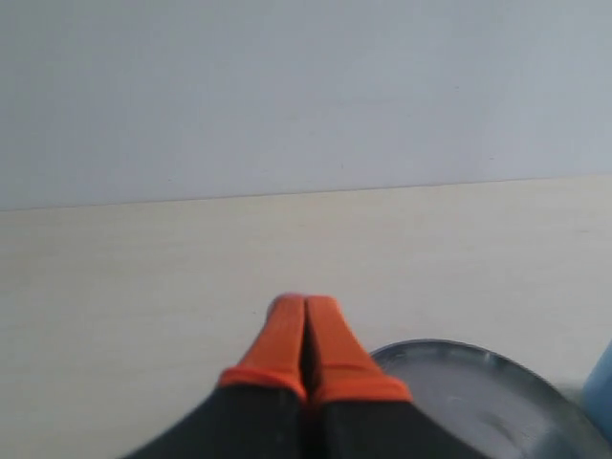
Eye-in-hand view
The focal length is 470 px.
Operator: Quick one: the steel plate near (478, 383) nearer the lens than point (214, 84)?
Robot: Yes
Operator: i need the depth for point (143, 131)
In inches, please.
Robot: Approximately 23.6 in
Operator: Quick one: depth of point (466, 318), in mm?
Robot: Approximately 520 mm
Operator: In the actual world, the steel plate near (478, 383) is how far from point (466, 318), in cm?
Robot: Approximately 8.7 cm
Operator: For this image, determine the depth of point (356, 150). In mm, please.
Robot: Approximately 681 mm
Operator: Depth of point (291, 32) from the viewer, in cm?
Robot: Approximately 56.1 cm
